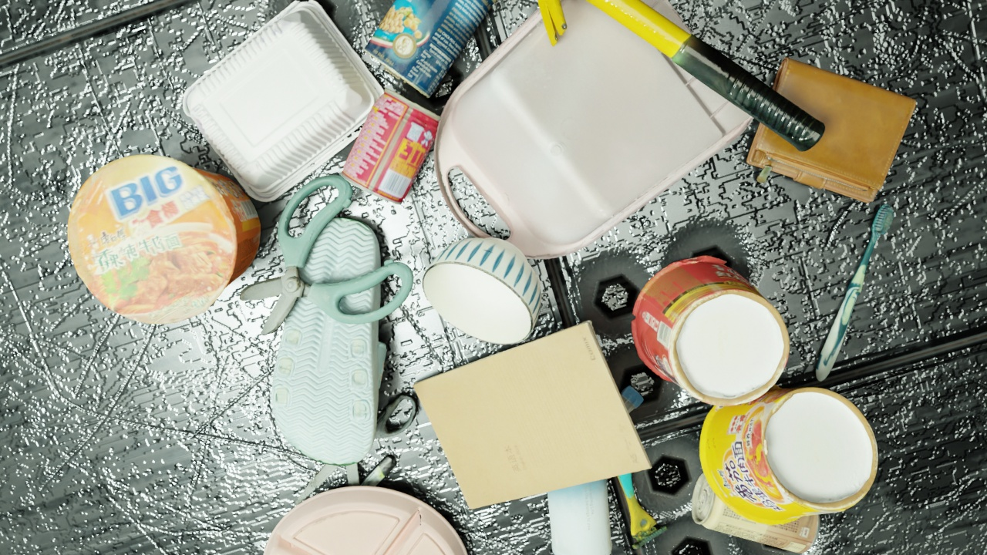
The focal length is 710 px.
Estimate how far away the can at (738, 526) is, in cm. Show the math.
Endpoints: (691, 496), (813, 541)
True span ≈ 13.6 cm
Span in pixels = √((813 - 691)² + (541 - 496)²) = 130 px
Distance from the camera = focal length × true span / span in pixels = 710 × 13.6 / 130 = 74.3 cm
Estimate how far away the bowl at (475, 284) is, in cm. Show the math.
Endpoints: (423, 289), (541, 289)
True span ≈ 11.6 cm
Span in pixels = 541 - 423 = 118 px
Distance from the camera = focal length × true span / span in pixels = 710 × 11.6 / 118 = 69.8 cm
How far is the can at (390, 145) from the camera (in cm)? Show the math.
Endpoints: (414, 103), (368, 190)
True span ≈ 9.5 cm
Span in pixels = √((414 - 368)² + (190 - 103)²) = 98 px
Distance from the camera = focal length × true span / span in pixels = 710 × 9.5 / 98 = 68.8 cm
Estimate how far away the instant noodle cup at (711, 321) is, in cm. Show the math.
Endpoints: (631, 332), (788, 333)
True span ≈ 15.2 cm
Span in pixels = √((788 - 631)² + (333 - 332)²) = 157 px
Distance from the camera = focal length × true span / span in pixels = 710 × 15.2 / 157 = 68.7 cm
